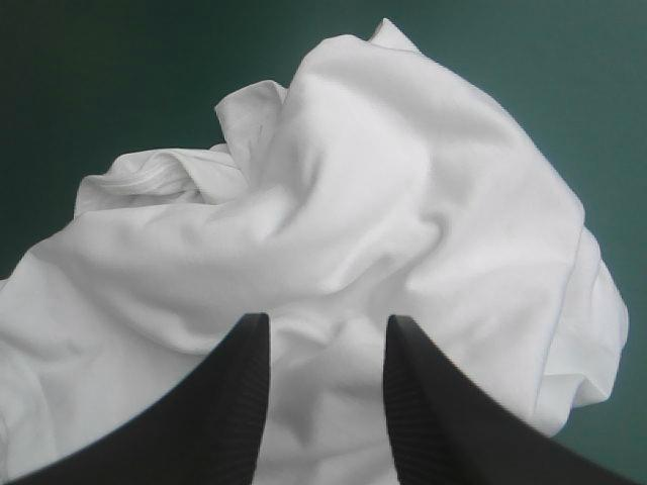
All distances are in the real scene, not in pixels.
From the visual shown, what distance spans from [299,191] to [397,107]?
67 mm

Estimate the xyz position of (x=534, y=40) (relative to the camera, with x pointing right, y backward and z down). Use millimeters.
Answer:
(138, -327, -116)

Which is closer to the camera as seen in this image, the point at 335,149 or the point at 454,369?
the point at 454,369

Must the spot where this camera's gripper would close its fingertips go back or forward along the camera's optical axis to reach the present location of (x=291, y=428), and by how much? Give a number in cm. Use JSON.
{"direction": "forward", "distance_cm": 10.8}

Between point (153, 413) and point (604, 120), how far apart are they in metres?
0.320

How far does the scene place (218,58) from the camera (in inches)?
12.27

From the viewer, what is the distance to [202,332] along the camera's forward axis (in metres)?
0.254

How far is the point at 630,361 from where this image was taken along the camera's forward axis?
26.6 cm

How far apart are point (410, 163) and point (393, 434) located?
6.37 inches

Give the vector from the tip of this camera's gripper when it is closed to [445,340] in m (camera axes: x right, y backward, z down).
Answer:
(0.055, -0.107, 0.023)

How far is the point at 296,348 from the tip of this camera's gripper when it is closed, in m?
0.129

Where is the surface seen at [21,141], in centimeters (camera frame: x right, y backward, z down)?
(-17.1, -28.6, -4.4)

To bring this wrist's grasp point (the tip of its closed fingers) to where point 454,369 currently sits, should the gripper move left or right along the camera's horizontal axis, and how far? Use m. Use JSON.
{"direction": "right", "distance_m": 0.023}

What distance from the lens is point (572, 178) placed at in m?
0.298

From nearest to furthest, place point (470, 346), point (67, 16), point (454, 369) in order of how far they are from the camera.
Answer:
point (454, 369) → point (470, 346) → point (67, 16)

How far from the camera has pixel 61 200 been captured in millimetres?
277

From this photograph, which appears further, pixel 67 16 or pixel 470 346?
pixel 67 16

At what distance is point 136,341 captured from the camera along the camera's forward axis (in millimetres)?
251

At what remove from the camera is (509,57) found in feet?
1.058

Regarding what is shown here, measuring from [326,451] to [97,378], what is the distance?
117 millimetres

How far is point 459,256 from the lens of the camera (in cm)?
23.4

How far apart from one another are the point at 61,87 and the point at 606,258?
13.00 inches

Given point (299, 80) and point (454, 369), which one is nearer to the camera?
point (454, 369)

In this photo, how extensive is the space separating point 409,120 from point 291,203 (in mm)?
75

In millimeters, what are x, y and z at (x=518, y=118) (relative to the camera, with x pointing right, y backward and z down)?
(120, -308, -62)

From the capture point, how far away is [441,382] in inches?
3.46

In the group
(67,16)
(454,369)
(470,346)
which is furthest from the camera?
(67,16)
